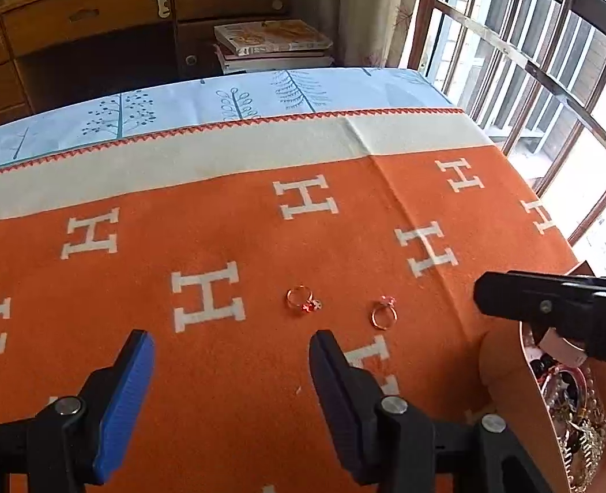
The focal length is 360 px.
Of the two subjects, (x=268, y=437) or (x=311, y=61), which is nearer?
(x=268, y=437)

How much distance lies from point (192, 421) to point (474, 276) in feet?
0.764

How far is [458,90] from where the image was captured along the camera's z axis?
0.796m

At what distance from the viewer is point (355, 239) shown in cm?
27.0

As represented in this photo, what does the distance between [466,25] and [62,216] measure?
84.3 cm

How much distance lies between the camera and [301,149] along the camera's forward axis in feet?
1.065

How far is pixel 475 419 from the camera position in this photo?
19.9 cm

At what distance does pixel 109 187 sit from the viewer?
0.885ft

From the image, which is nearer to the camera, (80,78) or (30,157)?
(30,157)

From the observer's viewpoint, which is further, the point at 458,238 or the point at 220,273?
the point at 458,238

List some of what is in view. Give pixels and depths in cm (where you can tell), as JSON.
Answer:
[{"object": "pink jewelry box", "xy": [502, 385], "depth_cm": 19.7}, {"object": "barred window", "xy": [588, 51]}, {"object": "wooden desk", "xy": [104, 27], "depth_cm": 72.4}]

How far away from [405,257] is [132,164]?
0.814 ft

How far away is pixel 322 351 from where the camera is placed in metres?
0.109

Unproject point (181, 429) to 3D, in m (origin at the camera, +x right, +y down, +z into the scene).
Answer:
(-0.065, 0.106, 0.175)

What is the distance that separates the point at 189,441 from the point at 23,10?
107.2 centimetres

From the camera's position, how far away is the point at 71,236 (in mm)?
236

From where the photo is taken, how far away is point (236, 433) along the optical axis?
0.588 ft

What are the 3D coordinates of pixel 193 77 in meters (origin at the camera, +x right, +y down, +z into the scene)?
(-0.317, -0.519, 0.958)
